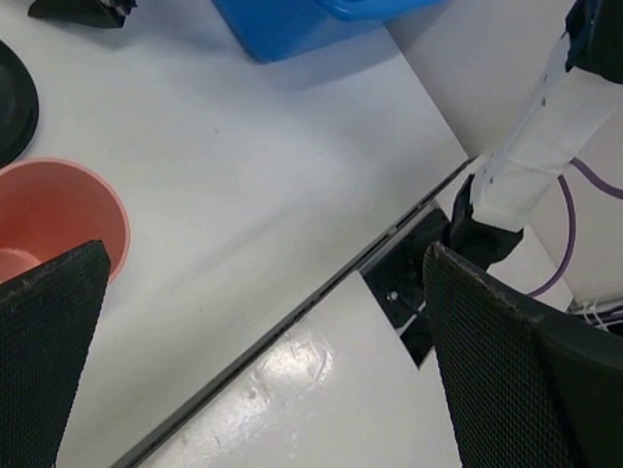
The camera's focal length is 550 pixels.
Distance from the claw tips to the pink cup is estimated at 10.0 inches.
